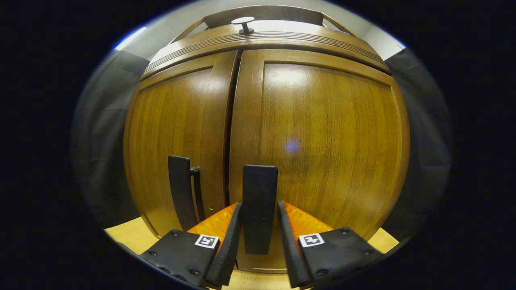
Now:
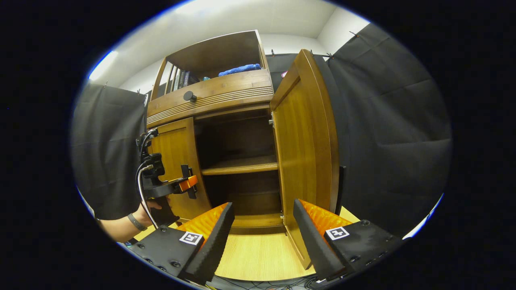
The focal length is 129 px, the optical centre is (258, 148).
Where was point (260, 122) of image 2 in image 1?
hidden
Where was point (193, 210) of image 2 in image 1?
hidden
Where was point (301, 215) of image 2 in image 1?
on the gripper
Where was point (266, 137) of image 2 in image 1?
hidden
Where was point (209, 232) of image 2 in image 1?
on the gripper
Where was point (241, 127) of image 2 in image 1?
hidden
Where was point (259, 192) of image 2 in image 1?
hidden
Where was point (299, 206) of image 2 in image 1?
on the gripper
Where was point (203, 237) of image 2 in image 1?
on the gripper
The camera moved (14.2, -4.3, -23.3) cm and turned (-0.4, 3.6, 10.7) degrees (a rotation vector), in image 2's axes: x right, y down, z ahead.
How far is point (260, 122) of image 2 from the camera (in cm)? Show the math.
In image 1: hidden, so can't triangulate
Depth by eye: about 62.6 cm
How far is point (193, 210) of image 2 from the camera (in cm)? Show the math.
In image 1: hidden, so can't triangulate
Depth by eye: about 40.8 cm
